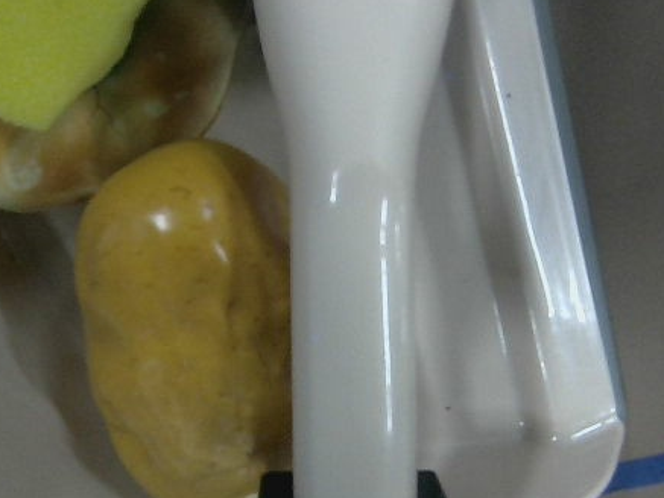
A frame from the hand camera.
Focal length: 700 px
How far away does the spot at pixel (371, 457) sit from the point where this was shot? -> 0.126 m
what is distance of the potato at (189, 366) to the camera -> 0.140 m
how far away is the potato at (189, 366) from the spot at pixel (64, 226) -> 0.077 m
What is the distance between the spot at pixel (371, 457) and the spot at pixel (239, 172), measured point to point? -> 0.060 m
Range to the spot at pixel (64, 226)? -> 0.194 m
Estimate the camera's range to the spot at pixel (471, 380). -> 0.208 m
